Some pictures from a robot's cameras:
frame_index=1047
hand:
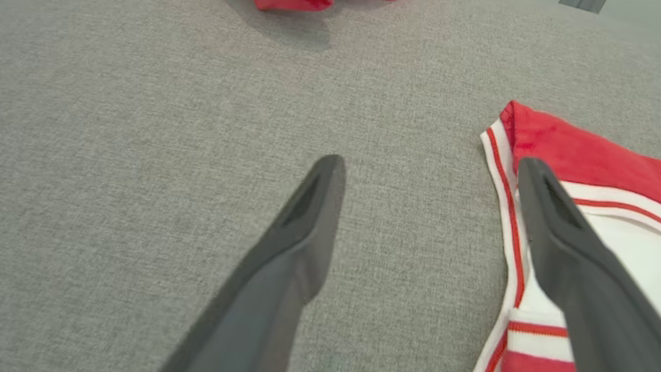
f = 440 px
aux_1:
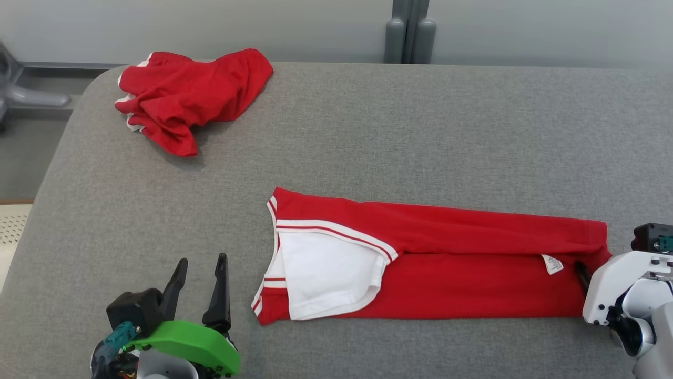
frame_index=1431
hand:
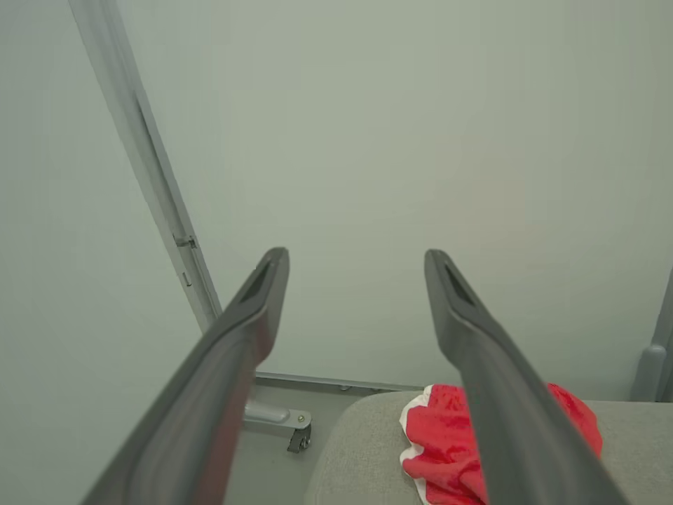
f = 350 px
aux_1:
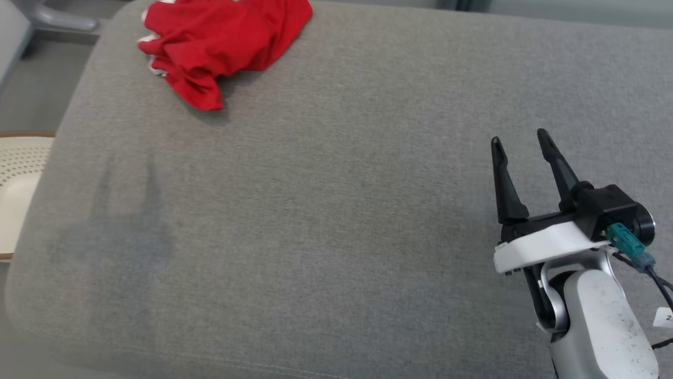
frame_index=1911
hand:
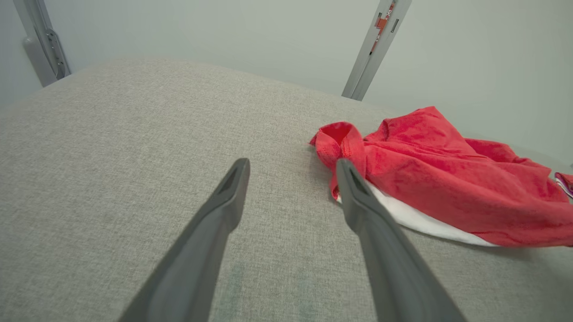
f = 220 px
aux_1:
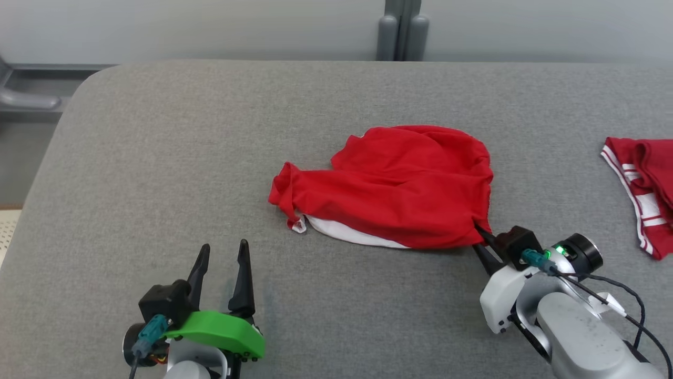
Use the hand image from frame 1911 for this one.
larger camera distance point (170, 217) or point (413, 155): point (413, 155)
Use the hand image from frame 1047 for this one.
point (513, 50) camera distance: 30.4 centimeters
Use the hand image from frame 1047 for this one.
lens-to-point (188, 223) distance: 20.9 centimeters
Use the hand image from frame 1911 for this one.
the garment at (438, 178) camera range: 18.7 centimeters
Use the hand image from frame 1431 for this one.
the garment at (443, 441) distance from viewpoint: 35.5 centimeters
